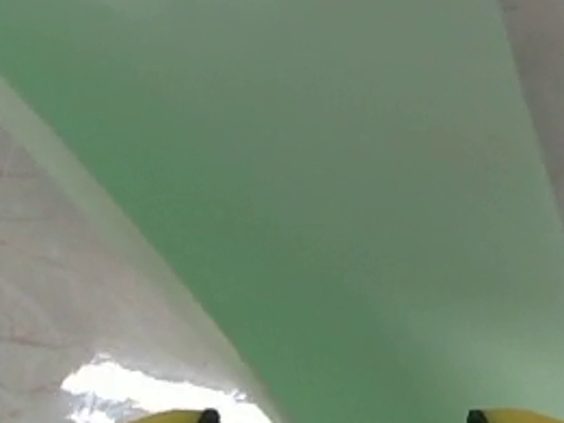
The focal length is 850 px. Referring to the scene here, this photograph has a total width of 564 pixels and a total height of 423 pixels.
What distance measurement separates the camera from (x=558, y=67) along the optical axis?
0.377 feet

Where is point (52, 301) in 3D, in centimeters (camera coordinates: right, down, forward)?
(-3.4, 1.3, 13.1)

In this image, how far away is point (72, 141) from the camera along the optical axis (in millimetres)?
123

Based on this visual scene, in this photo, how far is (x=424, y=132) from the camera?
0.388 ft

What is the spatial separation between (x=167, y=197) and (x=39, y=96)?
0.076 feet

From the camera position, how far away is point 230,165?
122 mm

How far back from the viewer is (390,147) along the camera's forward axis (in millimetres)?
119

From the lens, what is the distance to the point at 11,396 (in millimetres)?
136

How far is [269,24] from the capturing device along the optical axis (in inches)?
4.55

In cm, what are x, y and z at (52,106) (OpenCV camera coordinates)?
(-3.2, -1.5, 12.2)

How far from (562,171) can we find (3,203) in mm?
81

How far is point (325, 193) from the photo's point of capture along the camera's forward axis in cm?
12.2

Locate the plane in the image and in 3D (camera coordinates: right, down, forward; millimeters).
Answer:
(305,154), at (3, -8, 120)

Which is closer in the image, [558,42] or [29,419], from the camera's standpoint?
[558,42]

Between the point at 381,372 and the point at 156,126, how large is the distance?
49 mm

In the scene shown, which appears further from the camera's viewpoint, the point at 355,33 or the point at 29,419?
the point at 29,419

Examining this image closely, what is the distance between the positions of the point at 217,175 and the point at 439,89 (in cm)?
3.4
